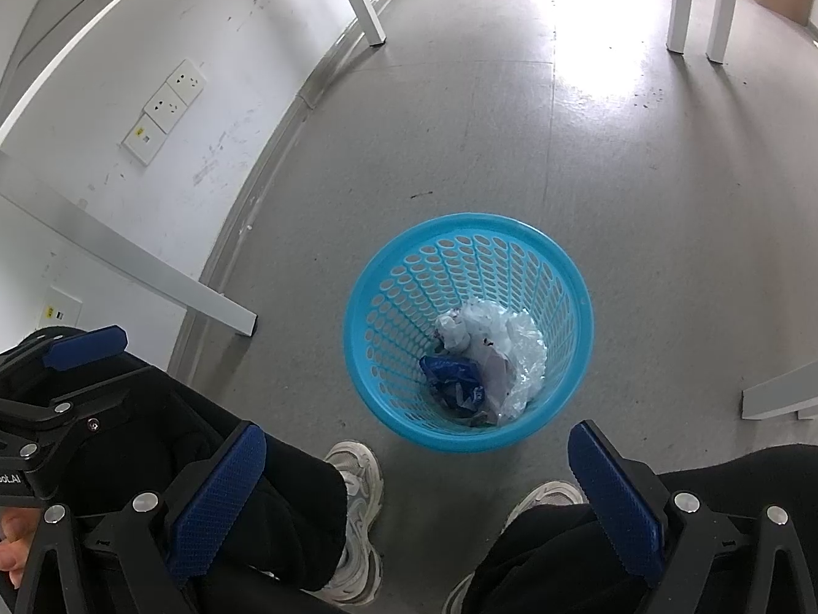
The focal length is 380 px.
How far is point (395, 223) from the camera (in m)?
0.75
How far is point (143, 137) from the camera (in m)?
0.54
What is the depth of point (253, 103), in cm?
79.7
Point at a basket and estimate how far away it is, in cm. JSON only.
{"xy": [448, 260], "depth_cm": 48.9}
